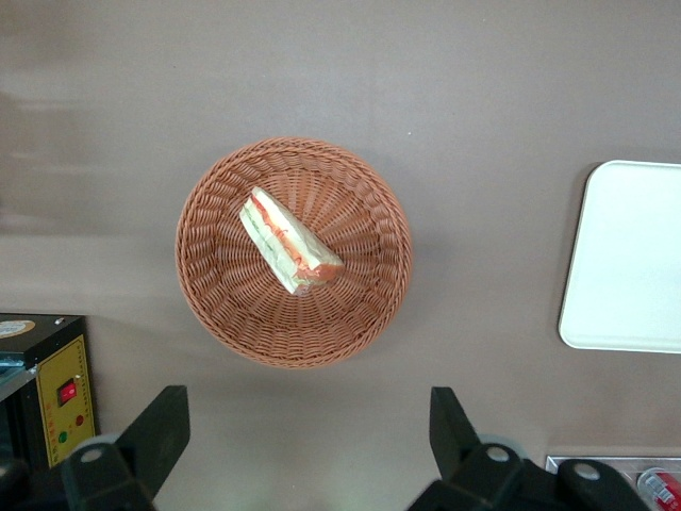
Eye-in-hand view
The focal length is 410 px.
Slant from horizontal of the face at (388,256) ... 62 degrees
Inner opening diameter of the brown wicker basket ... 27.2 cm
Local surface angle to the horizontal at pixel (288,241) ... 42 degrees
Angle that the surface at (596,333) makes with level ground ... 1 degree
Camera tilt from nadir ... 12 degrees
